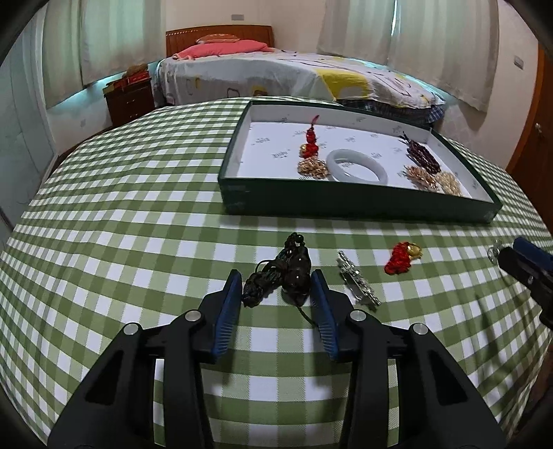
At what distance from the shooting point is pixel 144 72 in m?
1.286

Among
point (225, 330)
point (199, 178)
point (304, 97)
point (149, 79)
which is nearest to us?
point (225, 330)

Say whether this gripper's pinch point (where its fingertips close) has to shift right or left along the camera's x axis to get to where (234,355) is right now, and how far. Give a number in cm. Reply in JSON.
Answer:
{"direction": "left", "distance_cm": 2.3}

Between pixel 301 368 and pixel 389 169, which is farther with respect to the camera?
pixel 389 169

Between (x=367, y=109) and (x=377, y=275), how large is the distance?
634 mm

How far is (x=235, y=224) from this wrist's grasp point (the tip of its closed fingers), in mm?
55

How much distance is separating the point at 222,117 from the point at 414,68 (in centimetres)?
170.4

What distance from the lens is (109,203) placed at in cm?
17.4

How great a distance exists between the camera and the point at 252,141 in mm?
256

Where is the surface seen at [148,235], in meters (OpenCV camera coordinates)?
(-0.104, 0.010, 0.150)

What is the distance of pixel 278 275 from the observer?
0.121 meters

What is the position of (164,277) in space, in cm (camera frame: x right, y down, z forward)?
(-7.6, 3.7, 12.7)

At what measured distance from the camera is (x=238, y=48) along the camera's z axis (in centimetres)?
148.9

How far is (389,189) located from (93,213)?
28.1 cm

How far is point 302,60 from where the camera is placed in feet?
2.263

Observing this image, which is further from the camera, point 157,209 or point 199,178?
point 199,178

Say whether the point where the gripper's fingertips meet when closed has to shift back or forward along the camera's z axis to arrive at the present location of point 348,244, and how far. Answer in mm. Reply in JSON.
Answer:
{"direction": "forward", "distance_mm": 22}

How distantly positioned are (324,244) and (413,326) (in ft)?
0.314

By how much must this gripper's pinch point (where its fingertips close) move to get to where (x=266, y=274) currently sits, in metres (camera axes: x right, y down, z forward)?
(-0.006, -0.005, -0.009)

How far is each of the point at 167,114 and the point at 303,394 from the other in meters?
0.468

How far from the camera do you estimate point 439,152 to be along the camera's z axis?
0.278 meters

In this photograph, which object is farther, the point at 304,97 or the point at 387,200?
the point at 304,97

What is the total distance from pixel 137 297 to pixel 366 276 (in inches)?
6.16

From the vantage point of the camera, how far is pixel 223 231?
0.157 m

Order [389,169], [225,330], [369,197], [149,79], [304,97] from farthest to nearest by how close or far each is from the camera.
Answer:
[149,79] > [304,97] > [389,169] > [369,197] > [225,330]

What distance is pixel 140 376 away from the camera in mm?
47

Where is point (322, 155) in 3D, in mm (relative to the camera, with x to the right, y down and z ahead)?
(53, -78, 237)
